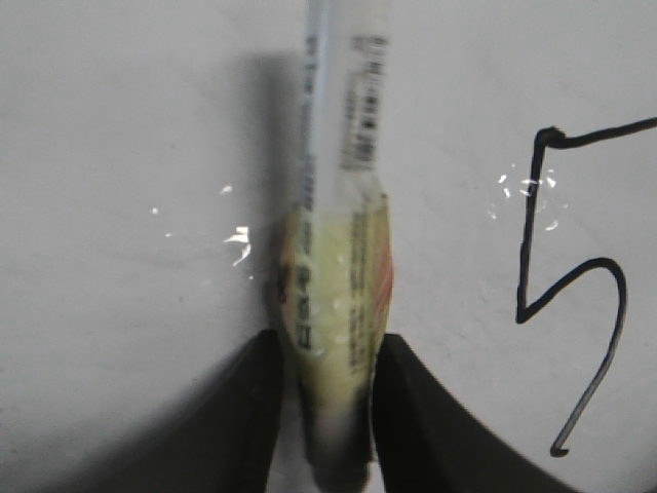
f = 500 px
Operator: Where's the whiteboard @ <149, 122> relative to you, gripper frame, all three ways (cm)? A rough figure will do.
Robot: It's 4 centimeters to the left, 5 centimeters up and 2 centimeters forward.
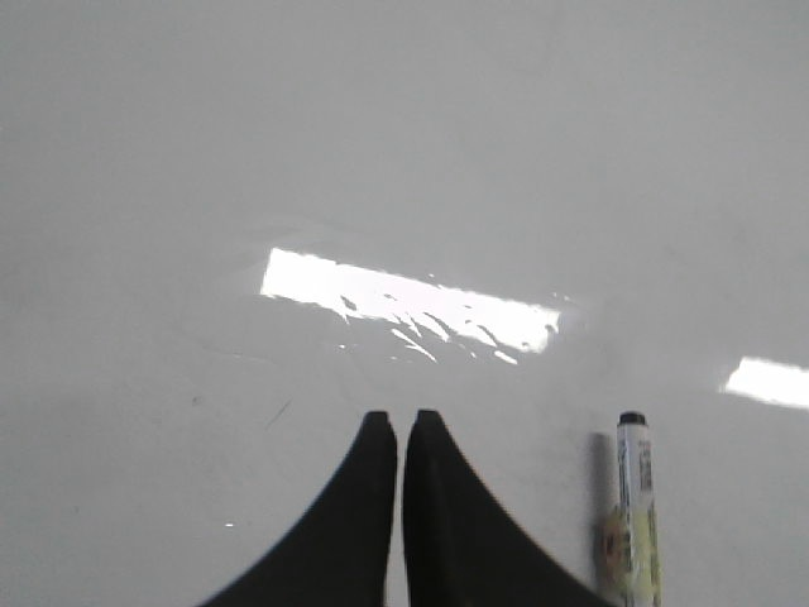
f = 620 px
Operator: Where's the marker pen @ <638, 562> relative to you, gripper frame, all three ways (cm)? A rough figure will do.
Robot: It's 11 centimeters to the right, 16 centimeters down and 13 centimeters forward.
